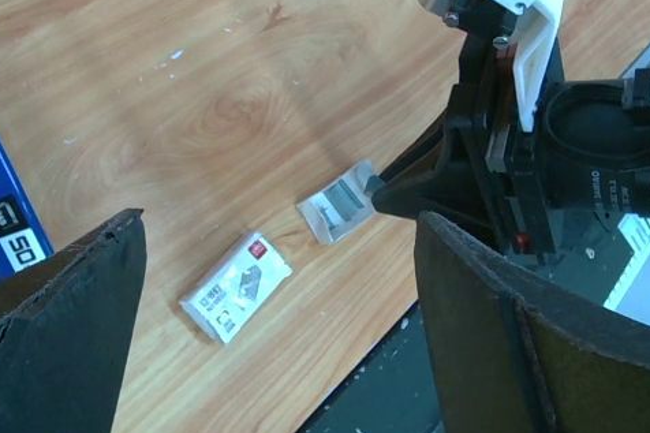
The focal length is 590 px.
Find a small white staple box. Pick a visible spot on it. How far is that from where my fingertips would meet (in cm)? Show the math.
Where the fingertips would meet: pixel (278, 221), depth ≈ 14.9 cm
Small white staple box: pixel (235, 288), depth ≈ 30.6 cm
Forward = object depth - fingertip depth = 30.6 - 14.9 = 15.7 cm
Right of the fingertips ≈ -2.3 cm
Down from the fingertips ≈ 5.4 cm
Total distance = √(forward² + right² + down²) = √(15.7² + (-2.3)² + 5.4²) = 16.8 cm
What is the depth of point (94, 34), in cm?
31.8
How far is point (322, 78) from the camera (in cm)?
38.6
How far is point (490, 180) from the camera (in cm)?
25.0
